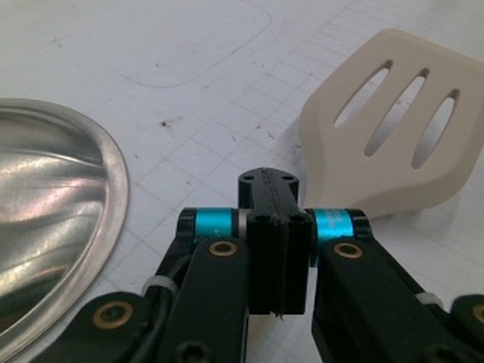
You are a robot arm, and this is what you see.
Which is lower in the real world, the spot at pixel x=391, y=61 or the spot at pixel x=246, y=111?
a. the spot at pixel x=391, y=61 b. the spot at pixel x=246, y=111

b. the spot at pixel x=246, y=111

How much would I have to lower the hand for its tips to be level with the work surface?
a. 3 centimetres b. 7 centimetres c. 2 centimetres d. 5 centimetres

a. 3 centimetres

